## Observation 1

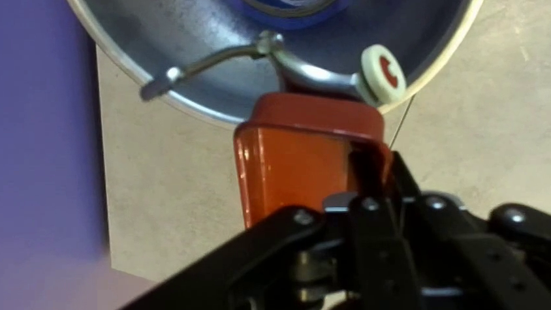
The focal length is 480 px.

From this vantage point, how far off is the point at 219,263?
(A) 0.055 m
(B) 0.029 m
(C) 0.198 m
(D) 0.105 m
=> D
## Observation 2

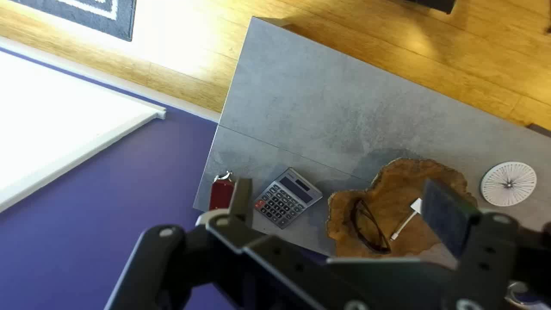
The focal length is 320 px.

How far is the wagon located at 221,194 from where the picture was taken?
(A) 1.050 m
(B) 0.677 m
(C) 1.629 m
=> B
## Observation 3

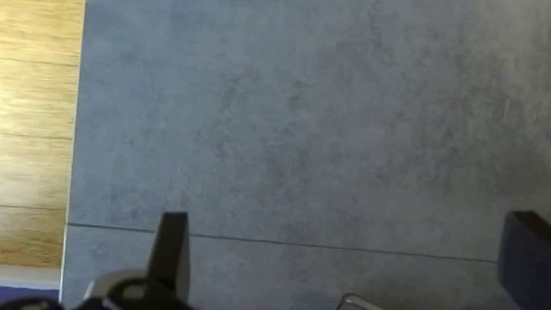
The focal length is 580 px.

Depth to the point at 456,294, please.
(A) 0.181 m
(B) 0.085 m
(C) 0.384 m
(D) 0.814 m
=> C
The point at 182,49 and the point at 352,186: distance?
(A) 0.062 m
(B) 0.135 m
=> B
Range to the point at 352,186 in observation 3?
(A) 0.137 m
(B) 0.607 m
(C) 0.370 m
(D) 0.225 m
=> C
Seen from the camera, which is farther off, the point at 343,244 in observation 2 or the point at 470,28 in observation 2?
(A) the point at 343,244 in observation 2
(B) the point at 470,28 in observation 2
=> B
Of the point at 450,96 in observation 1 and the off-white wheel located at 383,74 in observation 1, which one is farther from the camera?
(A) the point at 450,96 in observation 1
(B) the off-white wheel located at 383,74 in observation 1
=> A
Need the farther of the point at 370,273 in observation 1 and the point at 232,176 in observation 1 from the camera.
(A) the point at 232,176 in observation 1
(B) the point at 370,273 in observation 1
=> A
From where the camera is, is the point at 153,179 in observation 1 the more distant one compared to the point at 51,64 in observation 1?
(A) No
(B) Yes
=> B
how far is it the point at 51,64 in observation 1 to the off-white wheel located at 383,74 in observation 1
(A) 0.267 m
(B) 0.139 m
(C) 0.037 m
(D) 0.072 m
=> A
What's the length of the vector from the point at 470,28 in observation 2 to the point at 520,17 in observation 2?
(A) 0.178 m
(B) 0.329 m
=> A
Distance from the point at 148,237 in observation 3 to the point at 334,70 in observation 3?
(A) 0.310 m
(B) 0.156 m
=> B
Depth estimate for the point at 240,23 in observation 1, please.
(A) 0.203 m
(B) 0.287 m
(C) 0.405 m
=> B
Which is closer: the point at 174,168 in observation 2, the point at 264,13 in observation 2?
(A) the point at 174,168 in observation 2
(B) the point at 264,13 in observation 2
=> A
